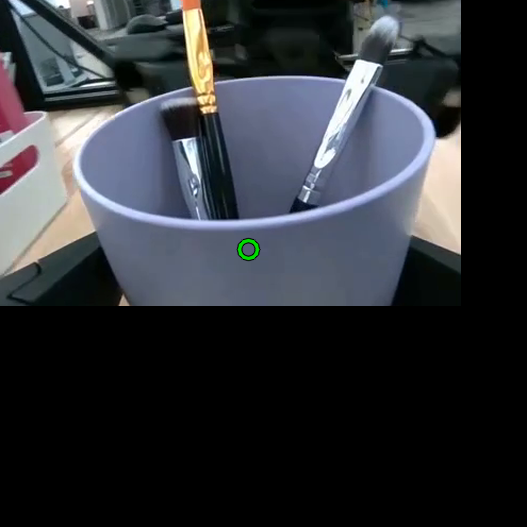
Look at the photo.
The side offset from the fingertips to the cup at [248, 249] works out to 0.2 inches left.
